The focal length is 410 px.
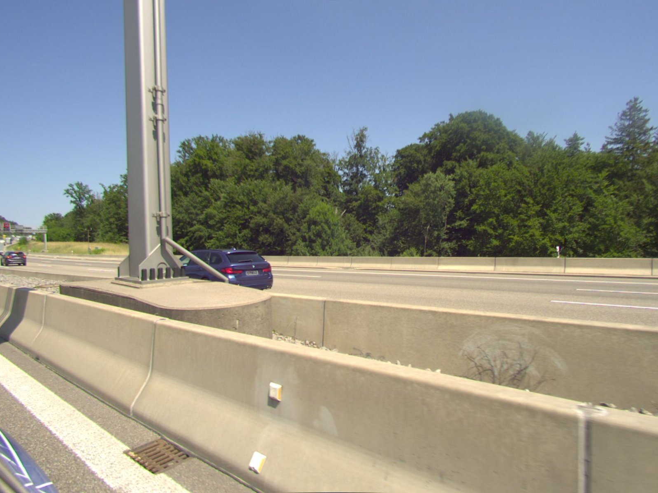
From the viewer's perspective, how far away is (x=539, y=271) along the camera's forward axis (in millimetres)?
21193

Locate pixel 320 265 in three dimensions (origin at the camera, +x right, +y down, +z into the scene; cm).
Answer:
(-19, 43, 969)

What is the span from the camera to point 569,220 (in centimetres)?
4589

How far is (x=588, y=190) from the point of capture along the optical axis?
4832 cm

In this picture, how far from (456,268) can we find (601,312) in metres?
15.9

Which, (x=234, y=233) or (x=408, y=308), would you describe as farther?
(x=234, y=233)

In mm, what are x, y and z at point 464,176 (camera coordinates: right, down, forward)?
(19086, -9530, 57262)

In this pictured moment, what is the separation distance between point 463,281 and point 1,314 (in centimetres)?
1539

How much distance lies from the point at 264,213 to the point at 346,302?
54338 millimetres

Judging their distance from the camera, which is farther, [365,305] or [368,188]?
[368,188]

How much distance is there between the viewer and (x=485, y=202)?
172 feet

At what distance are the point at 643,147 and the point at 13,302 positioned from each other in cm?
6272

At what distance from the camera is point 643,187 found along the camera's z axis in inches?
1935

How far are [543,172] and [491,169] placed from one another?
6083mm

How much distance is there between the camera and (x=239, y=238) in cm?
6519

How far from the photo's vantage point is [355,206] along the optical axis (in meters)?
78.0

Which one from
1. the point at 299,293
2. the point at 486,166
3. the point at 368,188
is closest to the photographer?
the point at 299,293

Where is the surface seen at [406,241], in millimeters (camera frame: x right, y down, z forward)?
(10843, -622, 57210)

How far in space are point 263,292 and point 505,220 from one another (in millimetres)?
46713

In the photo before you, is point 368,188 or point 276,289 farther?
point 368,188

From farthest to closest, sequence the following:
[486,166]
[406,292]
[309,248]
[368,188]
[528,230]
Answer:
[368,188], [486,166], [528,230], [406,292], [309,248]

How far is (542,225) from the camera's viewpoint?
49.9m

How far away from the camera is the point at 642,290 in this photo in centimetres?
1274
